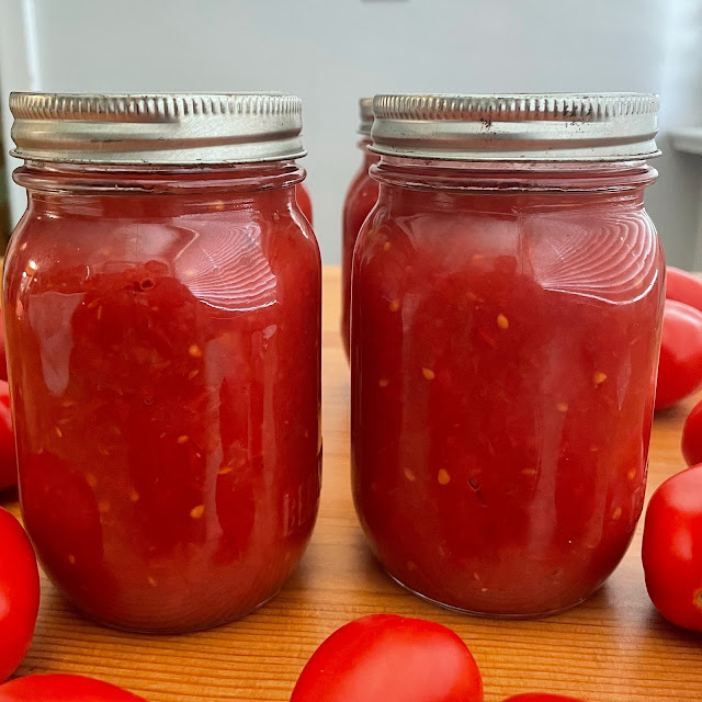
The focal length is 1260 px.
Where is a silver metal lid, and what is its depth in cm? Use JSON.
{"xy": [157, 127], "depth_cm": 29.9}
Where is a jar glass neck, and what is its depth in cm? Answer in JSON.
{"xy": [156, 178], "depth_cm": 30.8}
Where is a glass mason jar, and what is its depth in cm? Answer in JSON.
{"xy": [505, 344], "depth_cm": 32.5}
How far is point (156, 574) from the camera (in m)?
0.334
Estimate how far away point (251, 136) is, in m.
0.313
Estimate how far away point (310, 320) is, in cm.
34.9
